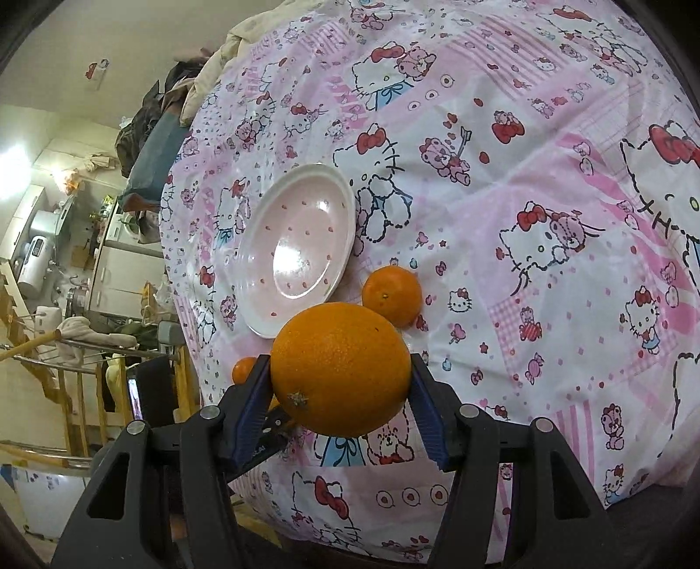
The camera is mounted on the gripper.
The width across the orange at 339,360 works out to 54 mm.
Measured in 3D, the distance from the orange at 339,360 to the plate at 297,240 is 244 mm.
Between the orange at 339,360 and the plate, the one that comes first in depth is the orange.
